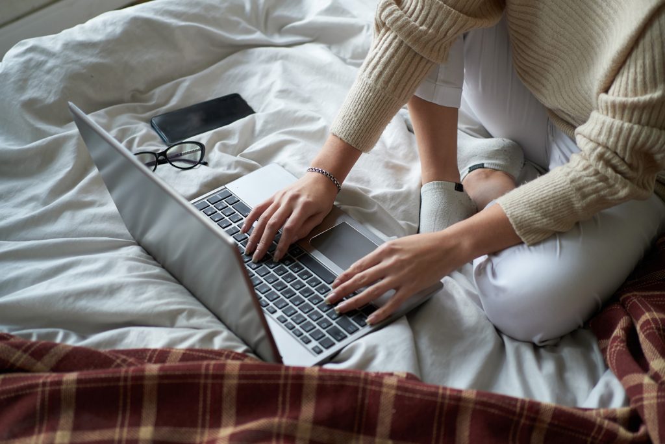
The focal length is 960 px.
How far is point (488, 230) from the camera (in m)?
1.139
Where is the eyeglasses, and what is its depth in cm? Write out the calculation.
Position in the image: (175, 156)
Endpoints: (138, 159), (204, 153)
Span in the image = sqrt((204 - 138)^2 + (159 - 153)^2) = 66 px
Real span ≈ 9.3 cm
Distance = focal length * real span / span in the image = 960 * 9.3 / 66 = 135.3 cm
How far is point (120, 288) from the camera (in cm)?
111.5
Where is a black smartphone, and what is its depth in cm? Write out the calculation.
Position in the image: (199, 117)
Endpoints: (156, 130), (247, 104)
Span in the image = sqrt((247 - 156)^2 + (130 - 104)^2) = 95 px
Real span ≈ 13.9 cm
Distance = focal length * real span / span in the image = 960 * 13.9 / 95 = 140.5 cm
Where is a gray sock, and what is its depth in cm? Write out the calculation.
Position in the image: (488, 155)
Endpoints: (458, 151), (523, 159)
Span in the image = sqrt((523 - 458)^2 + (159 - 151)^2) = 65 px
Real span ≈ 9.3 cm
Distance = focal length * real span / span in the image = 960 * 9.3 / 65 = 137.4 cm
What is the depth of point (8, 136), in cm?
130.0
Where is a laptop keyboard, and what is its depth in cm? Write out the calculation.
Position in the image: (287, 282)
Endpoints: (208, 198), (343, 339)
Span in the image = sqrt((343 - 208)^2 + (339 - 198)^2) = 195 px
Real span ≈ 22.7 cm
Distance = focal length * real span / span in the image = 960 * 22.7 / 195 = 111.8 cm
